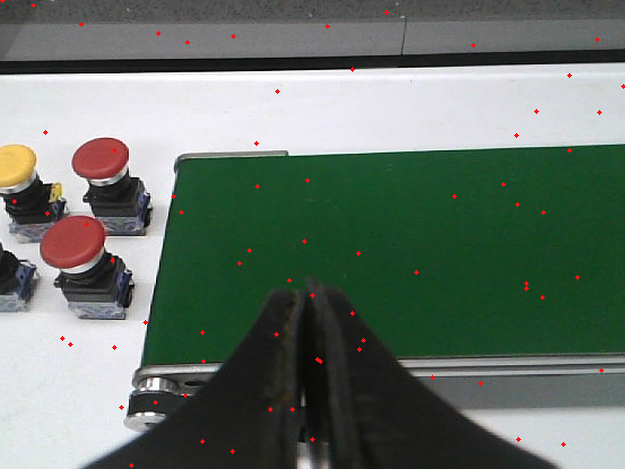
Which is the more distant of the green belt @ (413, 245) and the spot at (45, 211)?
Checking the green belt @ (413, 245) against the spot at (45, 211), the farther from the camera turns out to be the spot at (45, 211).

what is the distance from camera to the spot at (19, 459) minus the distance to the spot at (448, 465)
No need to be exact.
The offset in depth of the spot at (19, 459) relative to the spot at (448, 465) is 271 mm.

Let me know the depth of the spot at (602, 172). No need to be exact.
As far as I can tell, the spot at (602, 172) is 366 mm from the camera.

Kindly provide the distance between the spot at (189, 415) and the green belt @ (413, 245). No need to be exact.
distance from the spot at (189, 415) to the green belt @ (413, 245) is roughly 275 mm

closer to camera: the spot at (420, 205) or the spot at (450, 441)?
Measured from the camera, the closer of the spot at (420, 205) and the spot at (450, 441) is the spot at (450, 441).

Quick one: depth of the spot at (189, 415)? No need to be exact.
In this image, the depth of the spot at (189, 415) is roughly 71 mm.

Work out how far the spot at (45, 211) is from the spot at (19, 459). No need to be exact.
The real-world distance between the spot at (45, 211) and the spot at (19, 459) is approximately 165 mm.

